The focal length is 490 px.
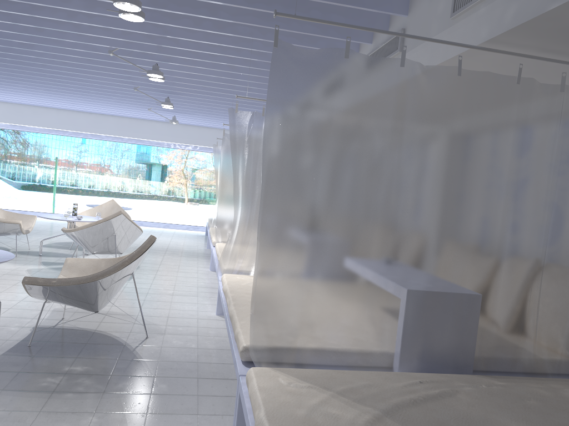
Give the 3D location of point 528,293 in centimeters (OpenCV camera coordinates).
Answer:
(125, 41, 252)

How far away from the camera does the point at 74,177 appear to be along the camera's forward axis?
12.7 metres

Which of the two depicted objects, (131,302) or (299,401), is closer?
(299,401)

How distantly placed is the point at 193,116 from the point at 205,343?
7.10m

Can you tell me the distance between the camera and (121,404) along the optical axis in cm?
253

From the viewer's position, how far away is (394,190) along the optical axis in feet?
7.79

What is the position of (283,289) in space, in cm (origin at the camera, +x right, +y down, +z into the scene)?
(-1, 36, 232)

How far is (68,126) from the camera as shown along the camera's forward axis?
10914 millimetres

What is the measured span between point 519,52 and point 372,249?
49.6 inches

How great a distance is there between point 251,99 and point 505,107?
2.46m

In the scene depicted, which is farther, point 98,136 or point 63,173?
point 63,173

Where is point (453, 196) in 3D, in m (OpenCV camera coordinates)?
(0.83, -0.08, 2.42)

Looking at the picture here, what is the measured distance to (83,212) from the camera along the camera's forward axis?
24.9 ft

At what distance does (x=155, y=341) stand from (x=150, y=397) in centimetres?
92

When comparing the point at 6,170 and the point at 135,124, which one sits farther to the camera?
the point at 6,170

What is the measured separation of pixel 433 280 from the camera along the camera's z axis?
7.92 ft

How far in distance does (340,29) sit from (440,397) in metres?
3.02

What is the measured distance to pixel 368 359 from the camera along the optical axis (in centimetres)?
241

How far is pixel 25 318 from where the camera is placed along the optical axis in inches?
148

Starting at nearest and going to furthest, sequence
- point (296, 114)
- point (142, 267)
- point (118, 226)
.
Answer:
point (296, 114) < point (118, 226) < point (142, 267)

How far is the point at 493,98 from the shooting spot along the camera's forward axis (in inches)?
96.0

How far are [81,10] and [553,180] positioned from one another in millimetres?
3655

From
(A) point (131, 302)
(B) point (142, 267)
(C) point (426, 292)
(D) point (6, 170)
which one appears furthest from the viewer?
(D) point (6, 170)
